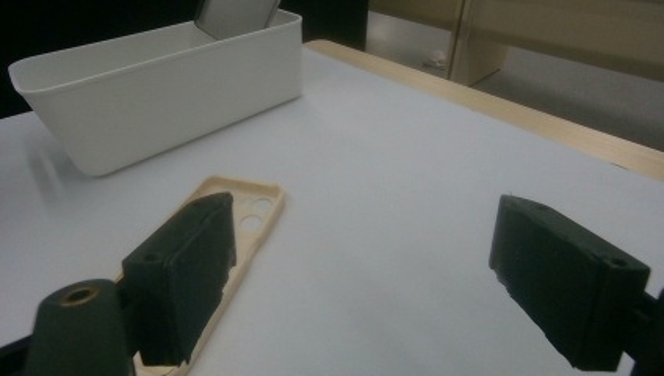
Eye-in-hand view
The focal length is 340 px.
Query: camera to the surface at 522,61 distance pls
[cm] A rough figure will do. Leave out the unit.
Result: 221
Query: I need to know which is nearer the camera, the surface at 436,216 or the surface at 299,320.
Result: surface at 299,320
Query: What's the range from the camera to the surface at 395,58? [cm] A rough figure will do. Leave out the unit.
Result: 232
